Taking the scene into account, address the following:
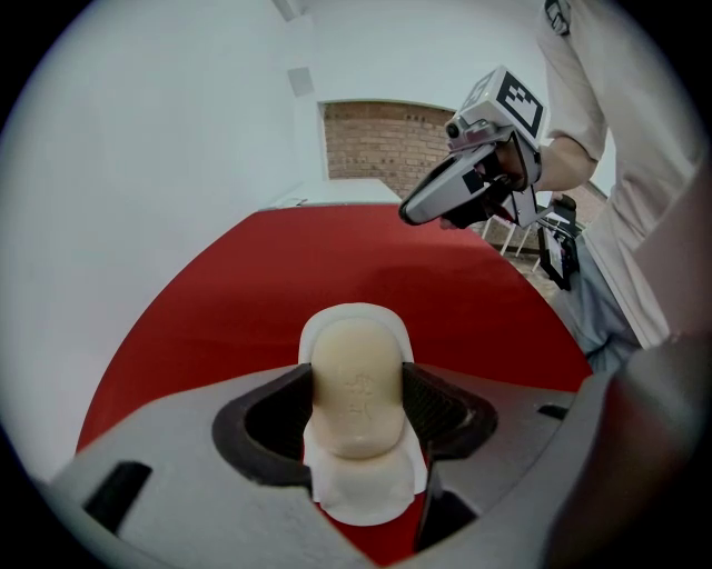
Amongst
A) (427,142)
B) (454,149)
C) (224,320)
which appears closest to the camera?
(454,149)

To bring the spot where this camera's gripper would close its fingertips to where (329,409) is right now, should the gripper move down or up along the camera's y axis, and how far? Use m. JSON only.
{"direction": "down", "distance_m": 0.018}

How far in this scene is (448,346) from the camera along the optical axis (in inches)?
6.92

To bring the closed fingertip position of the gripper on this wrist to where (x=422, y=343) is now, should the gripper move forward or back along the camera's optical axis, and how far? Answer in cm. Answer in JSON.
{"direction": "forward", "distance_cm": 7.0}

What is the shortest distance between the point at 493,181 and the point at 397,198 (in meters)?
0.681

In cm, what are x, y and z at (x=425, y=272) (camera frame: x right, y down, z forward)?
(12.2, -2.0, 28.3)

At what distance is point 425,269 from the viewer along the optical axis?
0.291 meters

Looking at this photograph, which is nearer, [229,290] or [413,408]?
[413,408]

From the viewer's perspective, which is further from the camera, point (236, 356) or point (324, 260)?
point (324, 260)

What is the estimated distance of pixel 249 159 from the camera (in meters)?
0.533

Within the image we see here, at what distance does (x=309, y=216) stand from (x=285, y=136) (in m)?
0.809

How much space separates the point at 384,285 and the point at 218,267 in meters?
0.347

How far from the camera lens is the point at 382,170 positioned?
1.392 metres

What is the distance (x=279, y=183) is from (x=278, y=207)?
31.0 centimetres

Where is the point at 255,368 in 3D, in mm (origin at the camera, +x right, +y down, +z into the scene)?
(-108, 91, 154)

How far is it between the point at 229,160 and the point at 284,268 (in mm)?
525

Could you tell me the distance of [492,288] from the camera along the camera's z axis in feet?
0.822

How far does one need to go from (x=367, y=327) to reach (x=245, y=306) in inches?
8.50

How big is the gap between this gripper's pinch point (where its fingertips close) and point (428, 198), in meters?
0.143

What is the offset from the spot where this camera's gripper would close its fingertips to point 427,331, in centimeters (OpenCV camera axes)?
(7.9, 0.5, 8.2)

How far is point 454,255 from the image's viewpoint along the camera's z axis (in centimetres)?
33.0

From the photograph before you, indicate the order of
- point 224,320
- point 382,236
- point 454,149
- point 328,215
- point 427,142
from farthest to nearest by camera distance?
point 427,142
point 328,215
point 382,236
point 224,320
point 454,149

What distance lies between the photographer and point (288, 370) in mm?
79

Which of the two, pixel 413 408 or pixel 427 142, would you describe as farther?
pixel 427 142

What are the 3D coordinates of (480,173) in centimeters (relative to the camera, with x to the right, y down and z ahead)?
(10.8, -9.7, 11.1)

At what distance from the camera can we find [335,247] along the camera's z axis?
0.355 m

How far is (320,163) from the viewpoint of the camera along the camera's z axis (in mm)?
1221
